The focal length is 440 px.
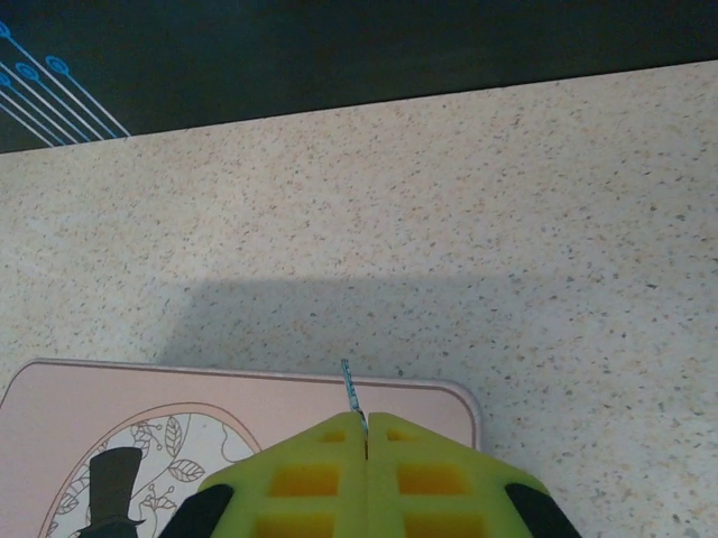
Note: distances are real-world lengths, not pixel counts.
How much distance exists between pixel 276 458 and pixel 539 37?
0.313 metres

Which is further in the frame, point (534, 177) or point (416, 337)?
point (534, 177)

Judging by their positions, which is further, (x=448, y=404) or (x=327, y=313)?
(x=327, y=313)

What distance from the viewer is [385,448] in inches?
2.93

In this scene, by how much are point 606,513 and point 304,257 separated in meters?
0.227

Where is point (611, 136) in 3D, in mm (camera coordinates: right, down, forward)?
(163, -89, 282)

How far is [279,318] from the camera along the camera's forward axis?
0.980 ft

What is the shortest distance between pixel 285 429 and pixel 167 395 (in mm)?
61

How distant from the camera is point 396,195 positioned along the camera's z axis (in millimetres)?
313

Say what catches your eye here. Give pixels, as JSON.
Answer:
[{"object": "key", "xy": [349, 383]}]

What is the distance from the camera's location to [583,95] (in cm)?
30.1

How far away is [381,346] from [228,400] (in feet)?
0.353

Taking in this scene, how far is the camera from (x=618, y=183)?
26.7cm

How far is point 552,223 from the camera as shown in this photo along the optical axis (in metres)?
0.269

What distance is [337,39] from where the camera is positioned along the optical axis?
311 mm

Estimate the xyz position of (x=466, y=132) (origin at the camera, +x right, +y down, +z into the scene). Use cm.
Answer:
(7.7, -10.2, 31.8)

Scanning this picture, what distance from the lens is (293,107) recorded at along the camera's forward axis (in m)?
0.376
